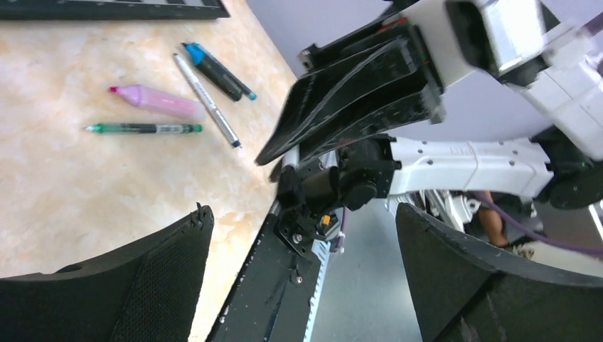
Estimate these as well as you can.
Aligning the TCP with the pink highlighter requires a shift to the left.
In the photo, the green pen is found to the left of the gripper.
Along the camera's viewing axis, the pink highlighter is 11.9 in out.
